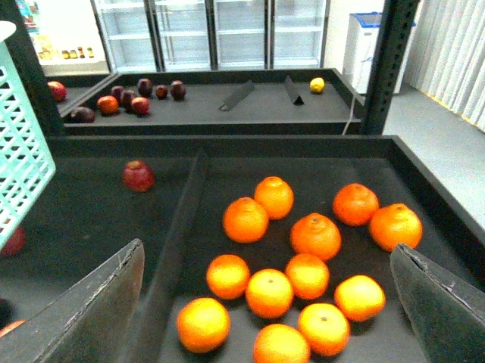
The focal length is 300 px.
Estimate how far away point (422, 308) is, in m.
0.08
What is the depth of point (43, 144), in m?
0.43
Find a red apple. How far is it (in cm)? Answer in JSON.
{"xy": [138, 176], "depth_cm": 79.9}
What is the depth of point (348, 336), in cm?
43.8
